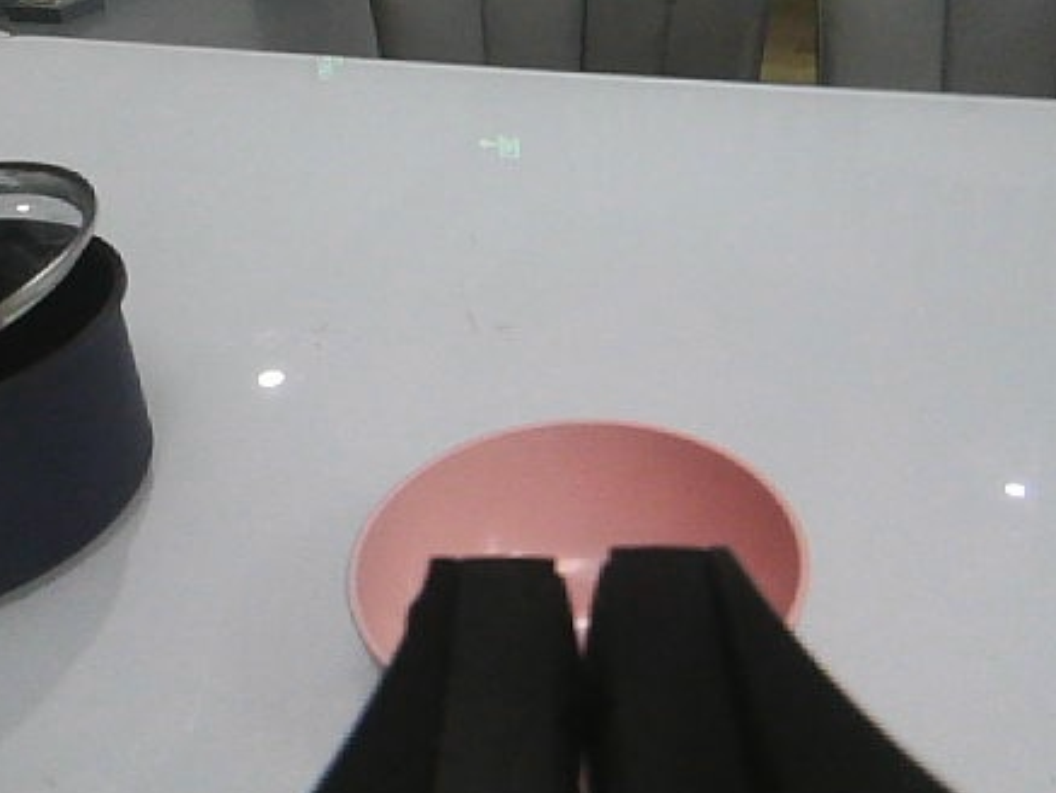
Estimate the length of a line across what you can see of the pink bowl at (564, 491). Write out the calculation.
Physical size ≈ 13.3 cm
Opposite edges: (353, 553), (791, 511)
Size in the image = √((791 − 353)² + (553 − 511)²) = 440 px
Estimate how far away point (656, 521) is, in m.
0.399
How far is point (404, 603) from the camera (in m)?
0.367
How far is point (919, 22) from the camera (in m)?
1.186
